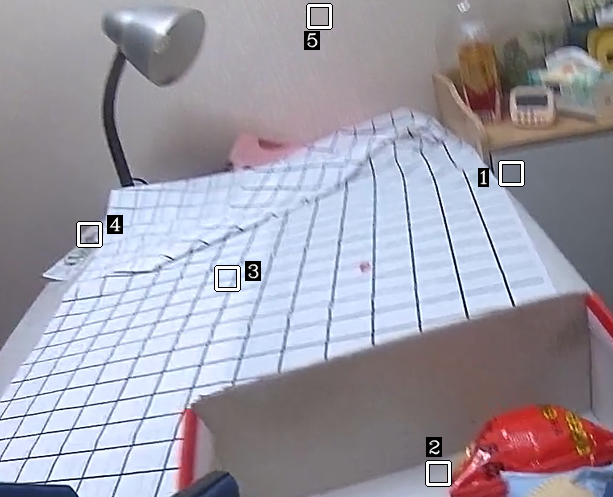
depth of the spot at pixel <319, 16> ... 116.4 centimeters
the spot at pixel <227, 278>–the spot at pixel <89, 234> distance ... 50.0 centimeters
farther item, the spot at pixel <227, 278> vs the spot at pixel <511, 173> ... The spot at pixel <511, 173>
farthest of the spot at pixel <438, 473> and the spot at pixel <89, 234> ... The spot at pixel <89, 234>
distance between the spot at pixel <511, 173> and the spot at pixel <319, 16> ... 52.5 centimeters
